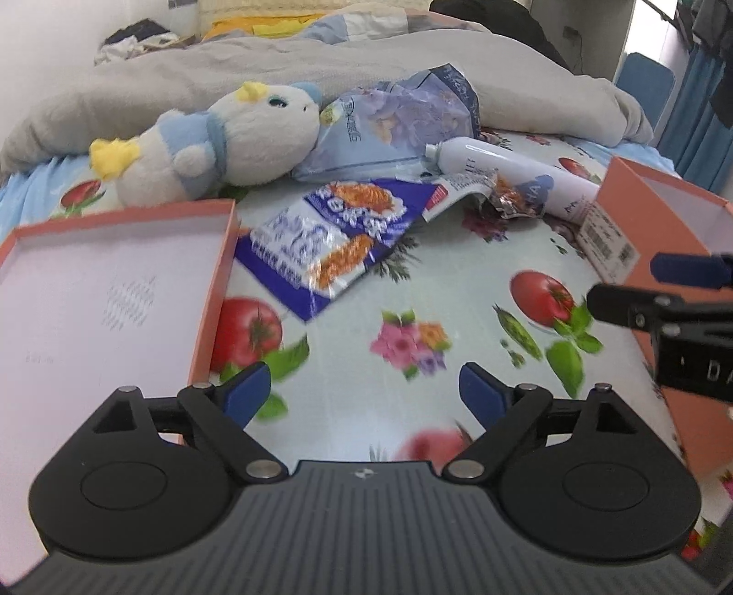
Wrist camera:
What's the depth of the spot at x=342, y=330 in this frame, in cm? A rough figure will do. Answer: 24 cm
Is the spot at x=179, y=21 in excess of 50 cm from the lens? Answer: yes
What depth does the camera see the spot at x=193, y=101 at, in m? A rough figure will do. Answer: 0.39 m
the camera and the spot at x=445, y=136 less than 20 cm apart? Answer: no
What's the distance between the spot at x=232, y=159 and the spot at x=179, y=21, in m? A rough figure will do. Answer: 1.86 m
